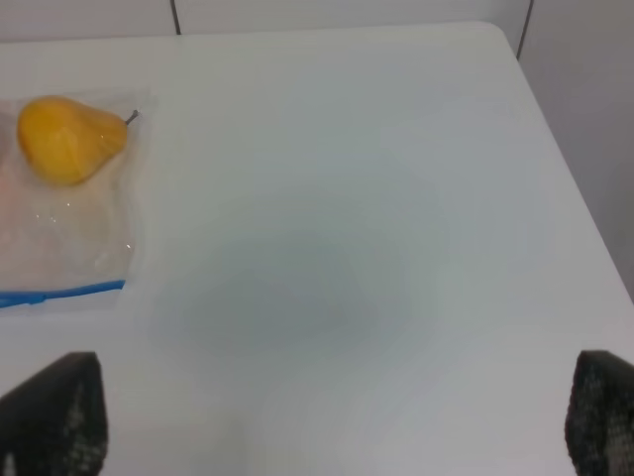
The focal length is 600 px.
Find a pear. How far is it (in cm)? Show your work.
Location: (70, 138)
Edges: (17, 126), (111, 158)
Apparent size = sqrt((111 - 17)^2 + (158 - 126)^2) = 99 px
True size ≈ 8.0 cm
Distance = focal length * true size / apparent size = 600 * 8.0 / 99 = 48.5 cm
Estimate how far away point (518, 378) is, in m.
0.402
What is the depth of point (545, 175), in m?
0.525
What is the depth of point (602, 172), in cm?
84.2
